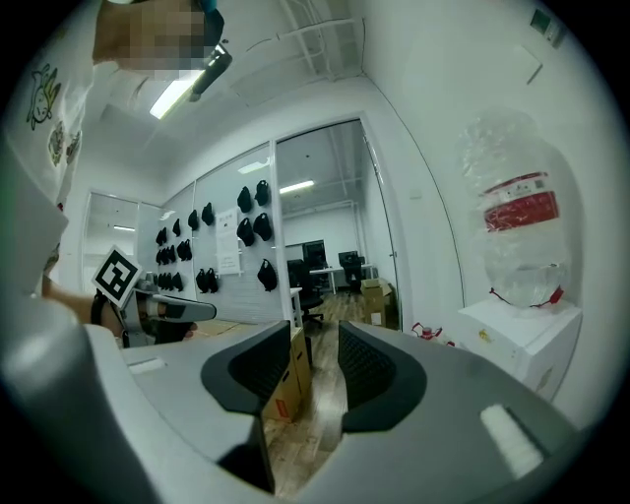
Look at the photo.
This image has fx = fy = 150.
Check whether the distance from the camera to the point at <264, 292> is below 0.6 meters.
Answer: No
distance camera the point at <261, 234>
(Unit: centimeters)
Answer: About 121.6 centimeters.
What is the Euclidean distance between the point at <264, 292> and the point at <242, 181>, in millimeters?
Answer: About 1165 millimeters apart.
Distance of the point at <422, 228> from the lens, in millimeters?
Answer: The depth is 925 millimeters.
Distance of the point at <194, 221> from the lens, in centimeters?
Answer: It's about 152.0 centimeters away.
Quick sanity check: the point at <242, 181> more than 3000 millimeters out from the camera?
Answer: No
